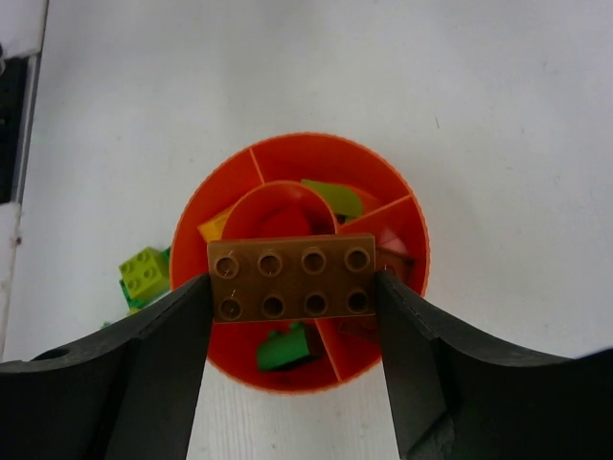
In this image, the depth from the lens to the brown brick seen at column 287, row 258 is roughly 14 centimeters.
